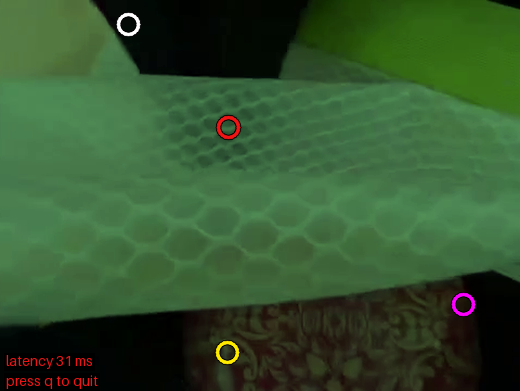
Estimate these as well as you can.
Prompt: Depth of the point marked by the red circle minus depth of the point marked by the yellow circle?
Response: Around 2.7 centimetres, I think.

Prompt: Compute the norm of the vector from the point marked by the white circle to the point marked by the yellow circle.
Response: Around 7.8 centimetres, point to point.

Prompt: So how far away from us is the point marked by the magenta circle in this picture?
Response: I'd estimate 7.3 centimetres.

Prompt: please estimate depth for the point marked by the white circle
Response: I'd say 8.5 centimetres.

